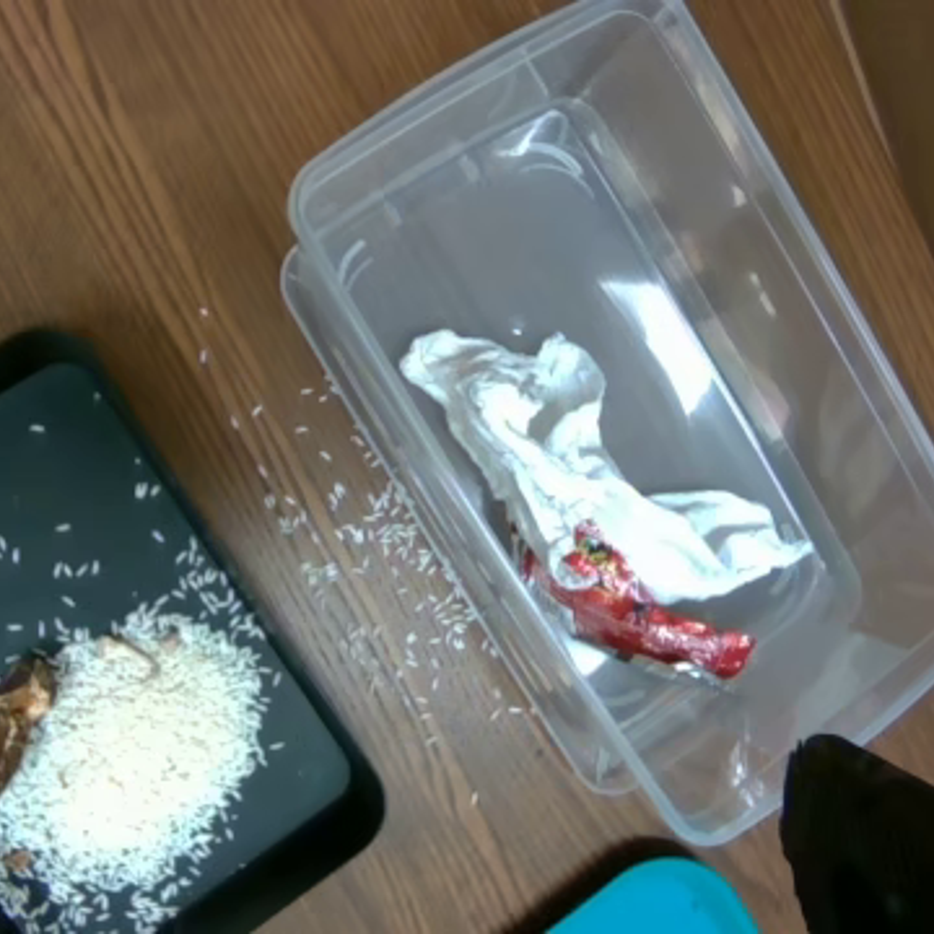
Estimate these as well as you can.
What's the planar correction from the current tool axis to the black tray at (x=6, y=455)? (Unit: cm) Left: 17.4 centimetres; down: 9.0 centimetres
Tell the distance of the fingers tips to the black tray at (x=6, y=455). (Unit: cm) Roughly 33.7 centimetres
